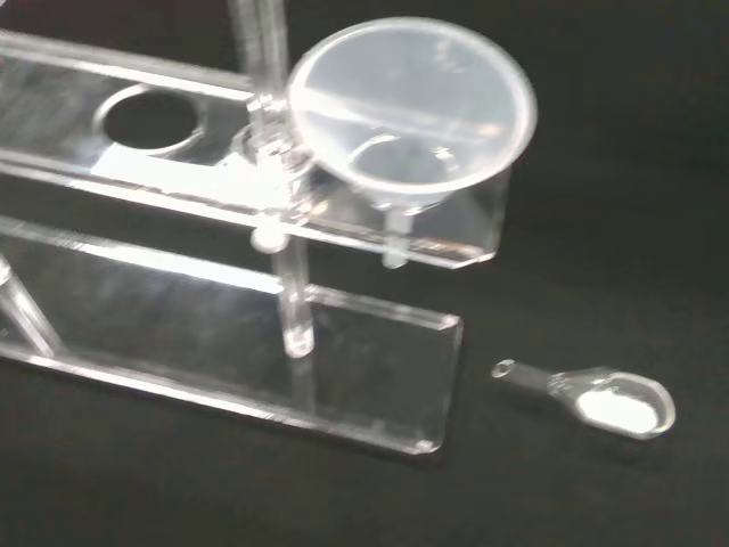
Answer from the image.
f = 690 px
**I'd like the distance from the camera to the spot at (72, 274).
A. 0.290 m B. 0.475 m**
B

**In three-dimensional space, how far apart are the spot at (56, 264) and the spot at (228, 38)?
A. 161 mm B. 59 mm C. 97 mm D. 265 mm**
D

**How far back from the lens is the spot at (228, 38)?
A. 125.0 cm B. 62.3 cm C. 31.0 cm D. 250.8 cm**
B

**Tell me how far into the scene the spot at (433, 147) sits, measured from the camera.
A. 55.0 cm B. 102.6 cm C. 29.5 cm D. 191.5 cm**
C

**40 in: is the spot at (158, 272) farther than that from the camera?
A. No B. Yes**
A

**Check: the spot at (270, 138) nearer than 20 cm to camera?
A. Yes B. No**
B

